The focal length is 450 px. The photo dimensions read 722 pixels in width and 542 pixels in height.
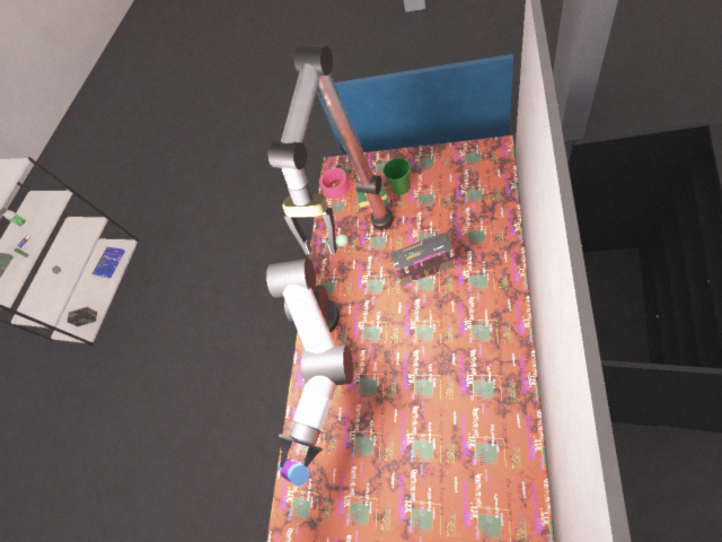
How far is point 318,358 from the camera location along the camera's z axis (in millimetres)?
1041

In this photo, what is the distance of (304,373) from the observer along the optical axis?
1.040 m

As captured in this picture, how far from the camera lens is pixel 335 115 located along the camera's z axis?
101.4 centimetres

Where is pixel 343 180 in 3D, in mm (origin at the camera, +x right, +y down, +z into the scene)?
(-59, -309, 1520)

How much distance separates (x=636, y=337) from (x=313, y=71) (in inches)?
66.11

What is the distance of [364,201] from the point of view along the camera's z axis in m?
1.486

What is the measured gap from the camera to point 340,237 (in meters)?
1.425

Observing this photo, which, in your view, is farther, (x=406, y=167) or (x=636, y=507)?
(x=636, y=507)

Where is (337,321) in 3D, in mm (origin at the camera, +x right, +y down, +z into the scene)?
(-68, 149, 1323)

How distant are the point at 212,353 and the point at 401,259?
1.420 metres

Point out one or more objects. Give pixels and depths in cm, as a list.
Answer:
- bottle (295, 472): 94.9 cm
- cup (397, 172): 148.8 cm
- box (423, 259): 124.8 cm

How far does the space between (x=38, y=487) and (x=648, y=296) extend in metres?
2.955

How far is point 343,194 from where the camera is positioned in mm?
1548

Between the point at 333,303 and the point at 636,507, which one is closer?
the point at 333,303

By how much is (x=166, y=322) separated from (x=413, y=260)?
1.734 meters

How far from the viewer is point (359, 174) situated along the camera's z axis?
1217 millimetres

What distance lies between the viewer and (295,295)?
3.648ft

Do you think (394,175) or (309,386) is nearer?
(309,386)
